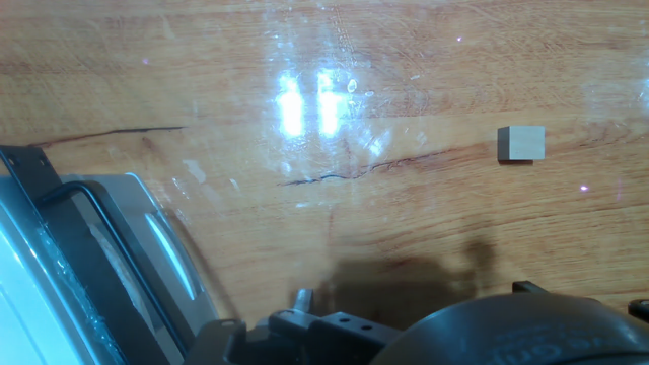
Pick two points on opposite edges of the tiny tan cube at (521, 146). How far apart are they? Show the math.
Physical size ≈ 2.9 cm
Edge pixels: (521, 126), (521, 159)
Size in the image = 159 − 126 = 33 px
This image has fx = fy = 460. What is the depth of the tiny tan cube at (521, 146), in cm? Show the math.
Distance from the camera = focal length × physical size ÷ size in the image = 460 × 2.9 ÷ 33 = 40.4 cm
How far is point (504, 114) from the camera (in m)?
0.424
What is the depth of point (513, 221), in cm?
42.8
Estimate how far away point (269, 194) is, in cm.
42.8
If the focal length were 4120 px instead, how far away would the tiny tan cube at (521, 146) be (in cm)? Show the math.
Distance from the camera = focal length × physical size ÷ size in the image = 4120 × 2.9 ÷ 33 = 362.1 cm
